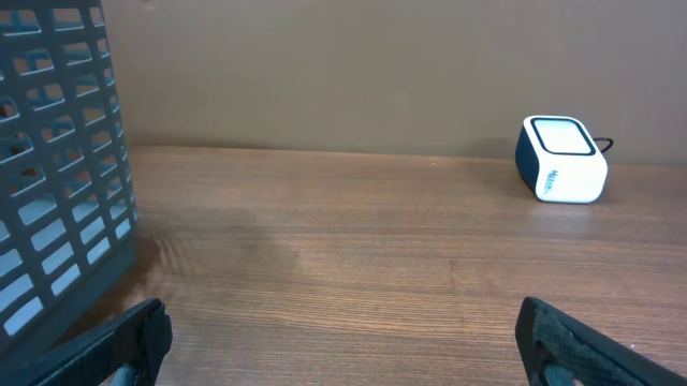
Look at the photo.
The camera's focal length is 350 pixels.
measured distance the scanner at (x=561, y=159) to the basket wall at (x=54, y=183) - 54 cm
the spot at (x=309, y=195) depth estimate - 49 cm
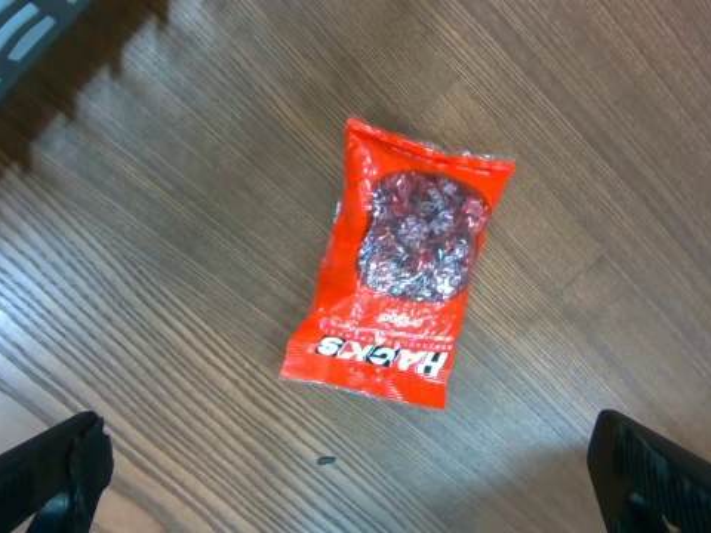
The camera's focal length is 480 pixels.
measured distance the spot at (x=639, y=316) to the red candy bag at (x=400, y=267) - 21 cm
the spot at (x=139, y=110) depth estimate - 27 cm
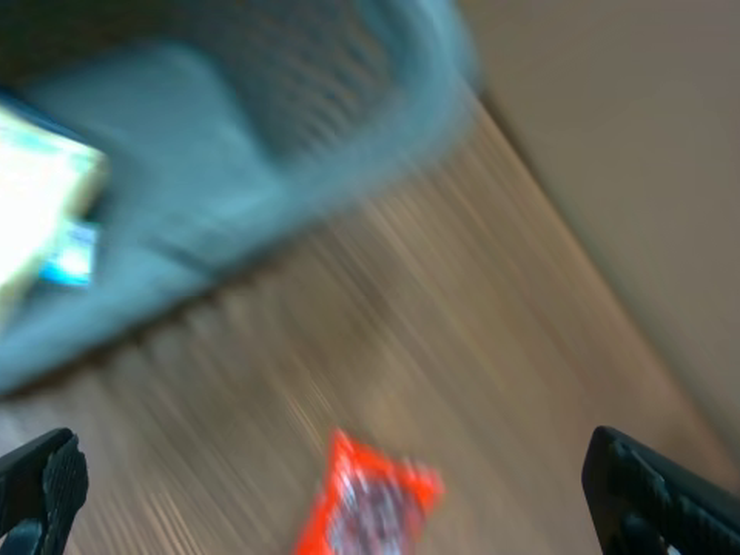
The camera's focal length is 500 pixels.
measured distance the spot at (x=39, y=47) to the packet at (x=367, y=497) - 48 cm
the packet at (x=367, y=497) depth estimate - 46 cm
